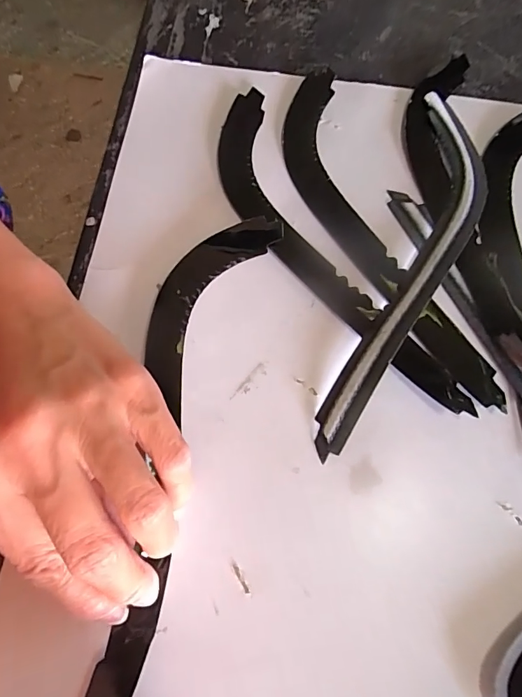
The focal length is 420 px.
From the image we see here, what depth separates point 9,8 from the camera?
1.339 m

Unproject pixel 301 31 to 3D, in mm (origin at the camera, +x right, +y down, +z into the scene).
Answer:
(25, -196, 260)

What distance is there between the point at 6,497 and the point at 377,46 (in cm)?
30.1

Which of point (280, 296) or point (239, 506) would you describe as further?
point (280, 296)

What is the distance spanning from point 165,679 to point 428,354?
177 millimetres

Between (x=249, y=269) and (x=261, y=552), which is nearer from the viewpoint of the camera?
(x=261, y=552)

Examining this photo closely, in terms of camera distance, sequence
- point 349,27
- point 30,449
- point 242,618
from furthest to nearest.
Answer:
point 349,27 → point 242,618 → point 30,449

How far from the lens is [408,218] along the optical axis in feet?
0.733

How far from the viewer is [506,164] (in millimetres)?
229

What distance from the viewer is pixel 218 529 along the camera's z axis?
0.599 feet

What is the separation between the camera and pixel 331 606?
0.177 metres

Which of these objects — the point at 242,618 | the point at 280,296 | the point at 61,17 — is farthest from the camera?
the point at 61,17

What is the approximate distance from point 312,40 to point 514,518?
28.4 centimetres

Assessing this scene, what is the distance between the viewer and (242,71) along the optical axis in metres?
0.248

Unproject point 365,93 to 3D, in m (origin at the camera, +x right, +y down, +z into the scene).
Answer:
(0.061, -0.149, 0.246)

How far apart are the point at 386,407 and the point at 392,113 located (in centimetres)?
17.0

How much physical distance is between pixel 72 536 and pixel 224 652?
8.7 centimetres

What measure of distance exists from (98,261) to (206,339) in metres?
0.072

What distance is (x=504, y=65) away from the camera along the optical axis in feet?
0.833

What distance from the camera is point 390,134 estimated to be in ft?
0.782

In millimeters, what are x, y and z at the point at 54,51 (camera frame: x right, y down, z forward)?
(-631, -906, 1289)

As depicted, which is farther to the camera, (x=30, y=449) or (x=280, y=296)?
(x=280, y=296)

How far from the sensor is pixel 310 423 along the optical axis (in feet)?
0.642
